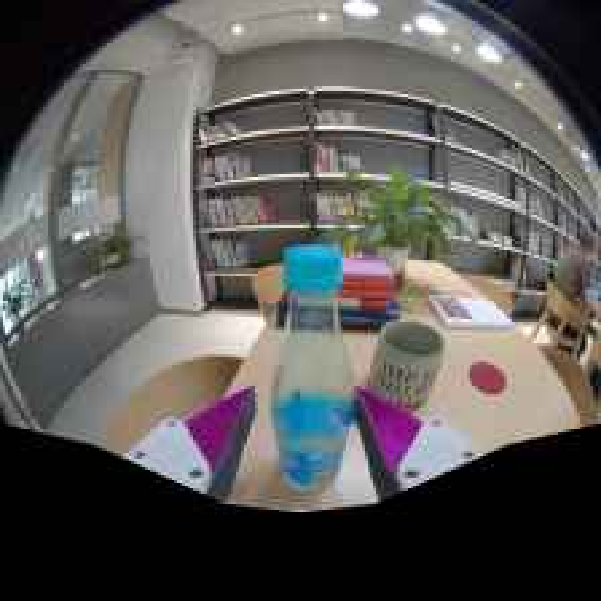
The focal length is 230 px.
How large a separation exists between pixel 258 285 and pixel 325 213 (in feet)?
3.96

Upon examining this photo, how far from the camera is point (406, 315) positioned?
535mm

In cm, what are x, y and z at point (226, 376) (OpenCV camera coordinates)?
(-15.5, 15.9, 45.0)

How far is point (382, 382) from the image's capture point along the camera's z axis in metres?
0.28

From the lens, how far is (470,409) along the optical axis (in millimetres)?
247

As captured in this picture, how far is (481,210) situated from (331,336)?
2491mm

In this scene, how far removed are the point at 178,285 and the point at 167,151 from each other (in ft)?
4.51

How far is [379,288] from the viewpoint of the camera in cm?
45.2

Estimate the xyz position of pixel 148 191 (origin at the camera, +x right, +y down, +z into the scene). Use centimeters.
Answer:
(-152.6, -107.9, 177.9)

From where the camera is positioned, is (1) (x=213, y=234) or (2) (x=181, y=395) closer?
(2) (x=181, y=395)

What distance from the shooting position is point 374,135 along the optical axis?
5.043 feet

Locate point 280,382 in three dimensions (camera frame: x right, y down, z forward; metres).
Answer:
(-0.013, 0.051, 0.139)

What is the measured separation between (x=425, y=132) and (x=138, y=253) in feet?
10.43

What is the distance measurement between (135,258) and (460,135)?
3.52 metres

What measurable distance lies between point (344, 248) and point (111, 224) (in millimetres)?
2559

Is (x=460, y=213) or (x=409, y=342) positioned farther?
(x=460, y=213)

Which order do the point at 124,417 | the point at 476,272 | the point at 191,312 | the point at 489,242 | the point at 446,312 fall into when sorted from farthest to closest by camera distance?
the point at 191,312 > the point at 476,272 > the point at 489,242 > the point at 446,312 > the point at 124,417

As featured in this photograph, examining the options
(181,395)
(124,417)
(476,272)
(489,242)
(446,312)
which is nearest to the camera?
(124,417)

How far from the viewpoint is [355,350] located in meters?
0.41

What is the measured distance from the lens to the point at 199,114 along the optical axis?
1498mm

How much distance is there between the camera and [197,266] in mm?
2123

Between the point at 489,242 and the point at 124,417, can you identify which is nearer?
the point at 124,417

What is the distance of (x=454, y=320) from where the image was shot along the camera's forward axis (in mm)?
459
